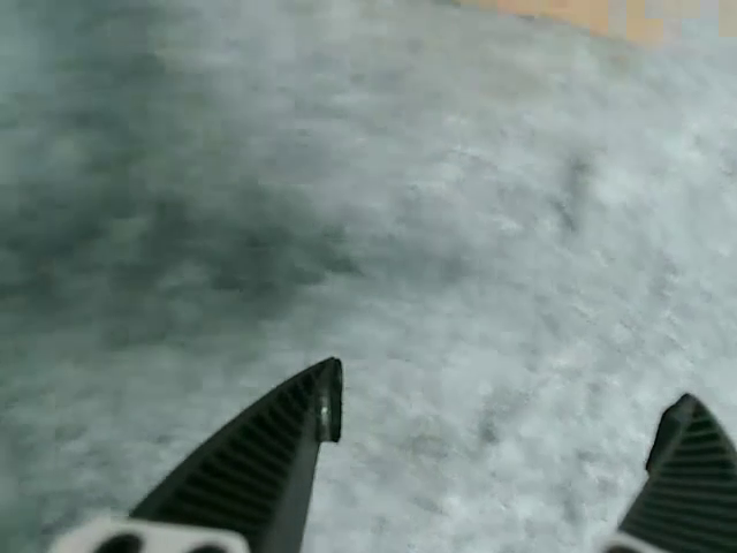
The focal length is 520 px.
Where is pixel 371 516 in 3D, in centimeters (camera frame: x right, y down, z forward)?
(-0.3, 7.7, 16.7)

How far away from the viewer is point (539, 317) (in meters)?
0.180

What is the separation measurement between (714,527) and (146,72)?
0.611 ft

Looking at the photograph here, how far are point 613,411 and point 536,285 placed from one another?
0.051 metres

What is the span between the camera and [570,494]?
17.7cm

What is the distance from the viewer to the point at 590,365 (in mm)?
181

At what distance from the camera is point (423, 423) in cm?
17.2

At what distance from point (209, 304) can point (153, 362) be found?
0.024 metres

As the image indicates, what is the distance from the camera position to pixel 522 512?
174 millimetres

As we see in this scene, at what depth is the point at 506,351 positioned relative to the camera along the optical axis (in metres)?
0.178

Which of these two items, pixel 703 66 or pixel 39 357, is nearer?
pixel 39 357

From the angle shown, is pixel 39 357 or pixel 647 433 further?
pixel 647 433

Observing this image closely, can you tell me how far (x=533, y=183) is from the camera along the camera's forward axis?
18.3 cm

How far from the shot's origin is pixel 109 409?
0.158 metres

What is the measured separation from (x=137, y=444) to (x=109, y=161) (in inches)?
3.46

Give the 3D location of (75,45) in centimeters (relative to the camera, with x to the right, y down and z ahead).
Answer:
(-9.8, -7.4, 16.6)

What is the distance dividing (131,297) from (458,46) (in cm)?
13.8

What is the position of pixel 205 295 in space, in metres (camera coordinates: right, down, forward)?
(-0.056, 0.006, 0.164)

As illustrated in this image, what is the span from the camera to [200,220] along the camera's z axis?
0.545 ft

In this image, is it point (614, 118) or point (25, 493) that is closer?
point (25, 493)

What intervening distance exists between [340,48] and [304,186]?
1.93 inches
